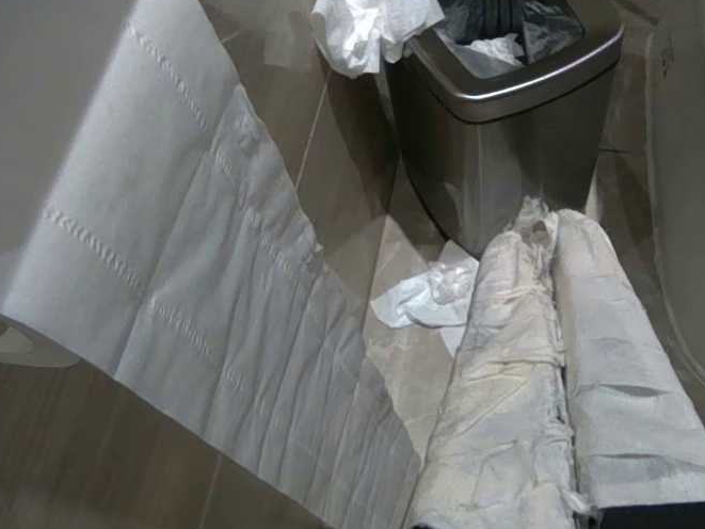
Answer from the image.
How far off is pixel (321, 388) from whoever took this picture (cm)? Number only.
Answer: 35.5
Okay, how far behind pixel (181, 122) does pixel (386, 227) sit (cm)? Number only.
Answer: 66.5
pixel (445, 182) further than 40 centimetres from cam
Answer: yes
depth from camera for pixel (695, 167)
Answer in cm. Number only.
Answer: 65.0
So how far away from us is pixel (172, 124) in this picture (cm)? Number only.
Answer: 20.3
Tell me how far into the scene pixel (370, 26) sits, measured from the camera. Answer in cm. Number only.
Answer: 59.5
Measure how far pixel (695, 167) and pixel (321, 388) are from each other. Answer in cm. Number only.
Answer: 49.2
